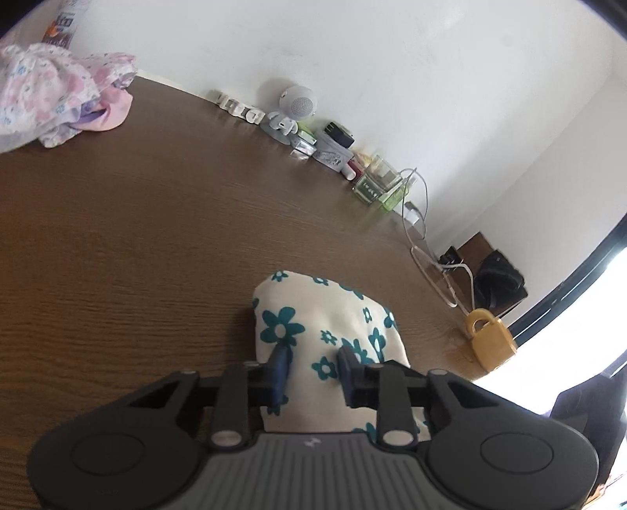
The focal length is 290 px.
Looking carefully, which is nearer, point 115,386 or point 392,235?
point 115,386

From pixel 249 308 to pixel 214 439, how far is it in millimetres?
162

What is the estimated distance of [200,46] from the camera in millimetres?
392

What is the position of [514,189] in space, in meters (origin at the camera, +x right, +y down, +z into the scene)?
(1.111, -0.523, 1.273)

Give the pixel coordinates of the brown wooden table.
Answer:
[138, 235]

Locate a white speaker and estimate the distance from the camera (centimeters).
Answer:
(296, 101), 53.1 centimeters

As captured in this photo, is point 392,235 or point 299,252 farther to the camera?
point 392,235

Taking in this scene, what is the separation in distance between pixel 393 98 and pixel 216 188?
2.090 feet

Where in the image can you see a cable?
(427,266)

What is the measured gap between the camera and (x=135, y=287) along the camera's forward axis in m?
0.160

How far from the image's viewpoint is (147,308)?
0.519 feet

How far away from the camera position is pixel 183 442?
0.178 feet

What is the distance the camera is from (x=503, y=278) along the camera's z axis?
105.7cm

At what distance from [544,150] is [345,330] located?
1771 mm

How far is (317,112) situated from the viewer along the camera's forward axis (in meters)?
0.638

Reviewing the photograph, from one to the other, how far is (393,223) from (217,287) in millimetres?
627

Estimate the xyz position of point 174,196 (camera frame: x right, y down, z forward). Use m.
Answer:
(-0.130, -0.081, 0.241)

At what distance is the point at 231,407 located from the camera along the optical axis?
0.075 metres

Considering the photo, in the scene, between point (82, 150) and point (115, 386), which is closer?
point (115, 386)

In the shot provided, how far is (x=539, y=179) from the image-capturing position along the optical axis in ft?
3.845
